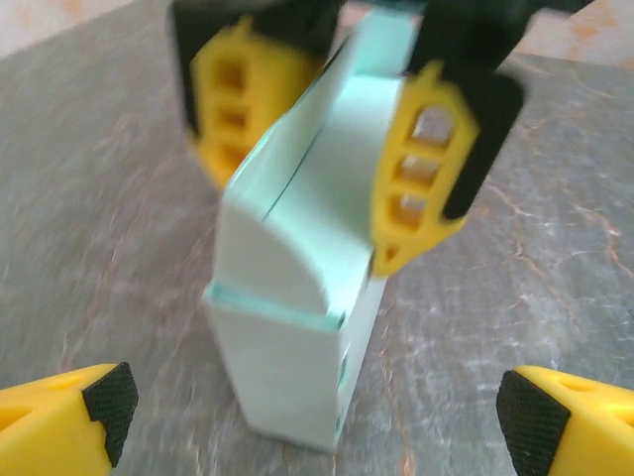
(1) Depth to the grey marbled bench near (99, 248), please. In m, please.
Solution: 0.251 m
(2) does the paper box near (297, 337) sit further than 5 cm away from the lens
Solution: yep
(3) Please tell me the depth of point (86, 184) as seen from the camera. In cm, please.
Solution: 29.4 cm
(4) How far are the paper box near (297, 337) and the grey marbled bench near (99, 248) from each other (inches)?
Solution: 7.8 in
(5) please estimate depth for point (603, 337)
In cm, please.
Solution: 21.9 cm
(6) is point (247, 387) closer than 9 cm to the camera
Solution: nope
